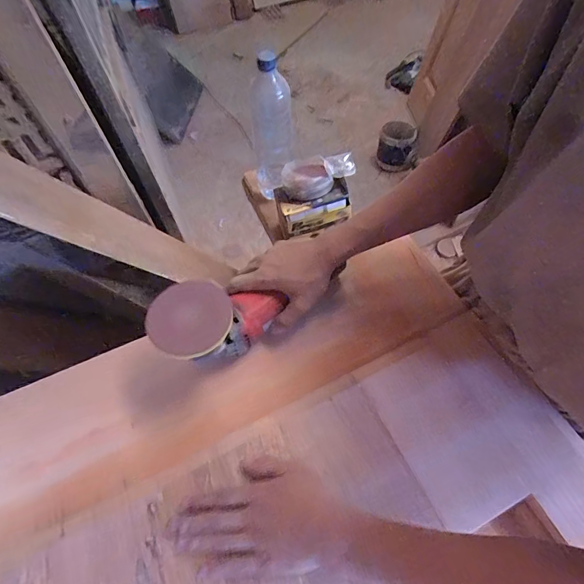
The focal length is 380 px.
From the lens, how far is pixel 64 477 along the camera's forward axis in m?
0.453

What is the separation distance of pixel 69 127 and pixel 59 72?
0.092m

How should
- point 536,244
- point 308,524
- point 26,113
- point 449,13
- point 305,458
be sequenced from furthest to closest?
point 449,13, point 26,113, point 305,458, point 308,524, point 536,244

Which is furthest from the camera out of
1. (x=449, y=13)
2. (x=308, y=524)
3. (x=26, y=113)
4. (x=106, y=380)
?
(x=449, y=13)

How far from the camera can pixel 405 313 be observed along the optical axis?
52.2 cm

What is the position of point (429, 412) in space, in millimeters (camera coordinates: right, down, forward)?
(162, 140, 440)

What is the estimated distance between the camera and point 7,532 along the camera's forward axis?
0.422 meters

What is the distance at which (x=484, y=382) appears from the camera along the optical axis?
44.5 centimetres

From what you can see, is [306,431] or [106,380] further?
[106,380]

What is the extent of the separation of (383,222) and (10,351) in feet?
2.847

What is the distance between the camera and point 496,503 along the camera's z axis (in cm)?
38.6

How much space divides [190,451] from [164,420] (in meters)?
0.057

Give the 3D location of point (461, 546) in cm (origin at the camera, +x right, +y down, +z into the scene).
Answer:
(13.7, 20.5, 30.4)

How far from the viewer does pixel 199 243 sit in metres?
2.044

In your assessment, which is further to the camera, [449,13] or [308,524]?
[449,13]

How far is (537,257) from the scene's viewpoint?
1.016 ft

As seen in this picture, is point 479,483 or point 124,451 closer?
point 479,483

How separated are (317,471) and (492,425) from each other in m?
0.206

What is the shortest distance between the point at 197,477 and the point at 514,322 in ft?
1.202

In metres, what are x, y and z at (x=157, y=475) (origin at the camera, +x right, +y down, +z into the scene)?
(-0.147, 0.201, 0.425)

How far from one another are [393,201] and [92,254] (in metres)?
0.524

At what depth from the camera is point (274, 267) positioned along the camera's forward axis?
463 millimetres

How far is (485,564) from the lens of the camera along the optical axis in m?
0.280
